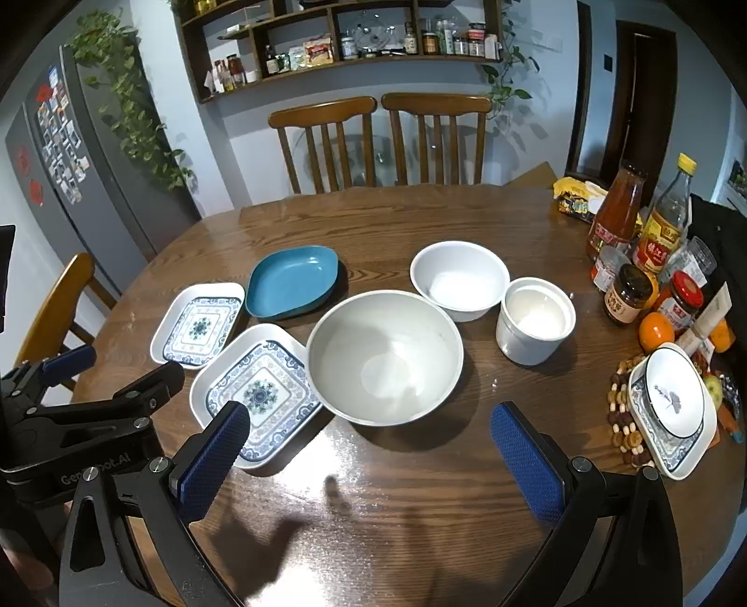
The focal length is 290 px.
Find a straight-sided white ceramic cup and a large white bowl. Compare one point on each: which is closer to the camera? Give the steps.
Straight-sided white ceramic cup: at (537, 325), depth ~ 26.6 cm
Large white bowl: at (385, 357), depth ~ 29.3 cm
Depths: 26.6 < 29.3
Closer: straight-sided white ceramic cup
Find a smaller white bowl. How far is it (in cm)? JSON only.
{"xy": [460, 280], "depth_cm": 34.6}
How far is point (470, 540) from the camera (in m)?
0.177
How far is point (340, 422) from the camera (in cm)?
26.2
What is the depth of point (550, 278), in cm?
34.4
